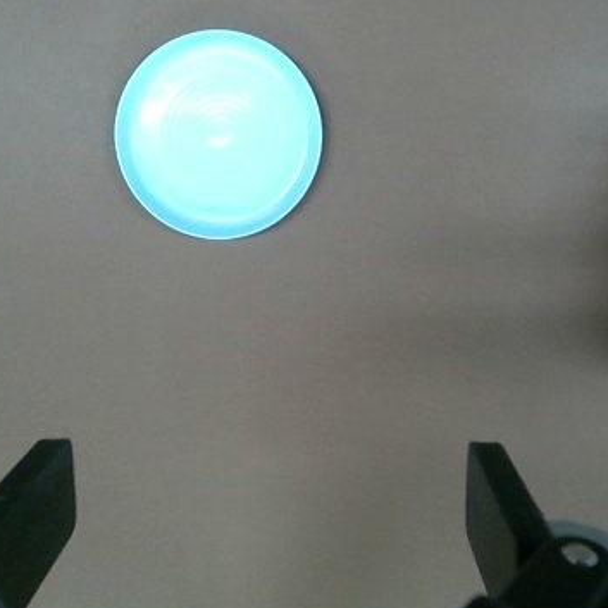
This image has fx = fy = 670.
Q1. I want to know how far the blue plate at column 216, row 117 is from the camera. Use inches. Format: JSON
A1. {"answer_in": 24}

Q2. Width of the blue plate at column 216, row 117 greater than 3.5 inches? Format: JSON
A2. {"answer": true}

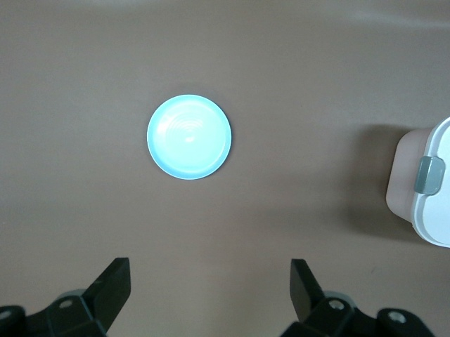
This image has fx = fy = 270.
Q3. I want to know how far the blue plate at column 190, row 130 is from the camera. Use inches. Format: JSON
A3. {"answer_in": 24}

